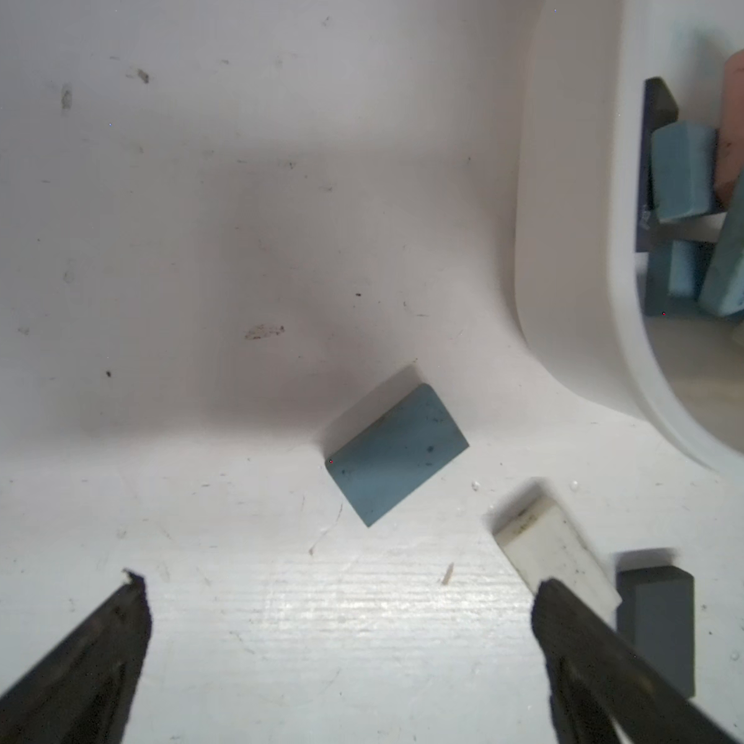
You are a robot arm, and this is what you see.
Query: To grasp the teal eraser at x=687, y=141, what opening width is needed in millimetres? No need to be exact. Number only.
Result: 20
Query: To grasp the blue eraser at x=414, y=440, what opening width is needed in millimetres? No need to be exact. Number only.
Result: 26
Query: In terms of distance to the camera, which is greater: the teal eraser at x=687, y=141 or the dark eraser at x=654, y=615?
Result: dark eraser
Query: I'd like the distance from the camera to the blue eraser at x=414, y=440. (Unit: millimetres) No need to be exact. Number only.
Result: 140
